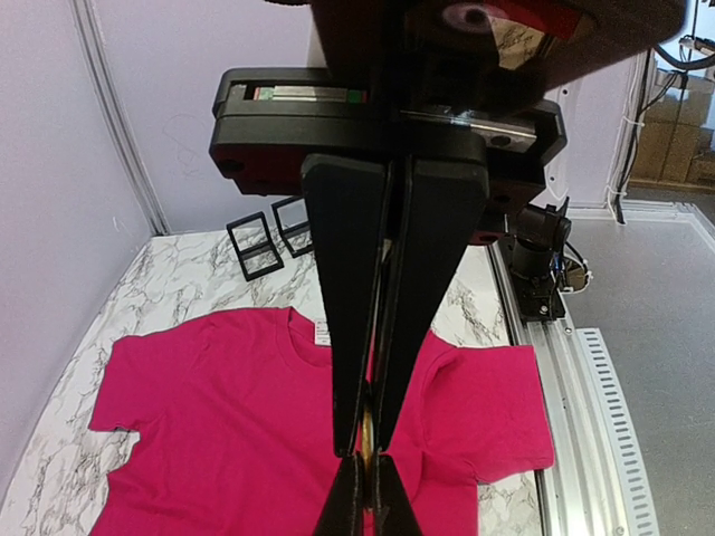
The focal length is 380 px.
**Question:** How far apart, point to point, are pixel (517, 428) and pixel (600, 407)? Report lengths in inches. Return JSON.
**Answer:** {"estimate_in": 4.5}

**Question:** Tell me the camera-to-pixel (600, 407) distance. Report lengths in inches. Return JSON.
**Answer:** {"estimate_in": 14.7}

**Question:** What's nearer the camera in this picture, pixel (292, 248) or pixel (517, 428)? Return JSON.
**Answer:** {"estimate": "pixel (517, 428)"}

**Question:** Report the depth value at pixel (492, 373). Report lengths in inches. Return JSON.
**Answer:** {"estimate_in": 16.8}

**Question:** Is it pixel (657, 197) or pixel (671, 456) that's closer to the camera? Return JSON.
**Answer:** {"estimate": "pixel (671, 456)"}

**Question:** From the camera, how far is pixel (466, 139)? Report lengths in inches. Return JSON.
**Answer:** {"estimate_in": 3.4}

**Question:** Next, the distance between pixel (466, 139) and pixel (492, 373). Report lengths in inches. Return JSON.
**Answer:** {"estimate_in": 15.5}

